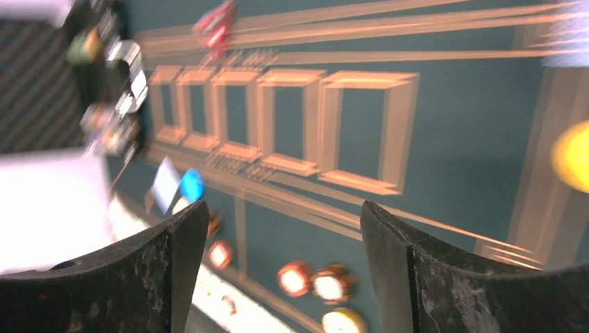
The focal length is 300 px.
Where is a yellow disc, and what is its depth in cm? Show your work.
Pixel: (571, 146)
Edges: (570, 129), (570, 185)
Size in the image = 185 - 129 = 56 px
Actual size ~ 3.8 cm
Distance = focal length * actual size / size in the image = 300 * 3.8 / 56 = 20.4 cm
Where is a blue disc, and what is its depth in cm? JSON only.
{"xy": [191, 182], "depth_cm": 51.2}
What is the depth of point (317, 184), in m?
0.341
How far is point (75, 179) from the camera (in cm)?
78.6
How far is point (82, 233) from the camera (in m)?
0.826
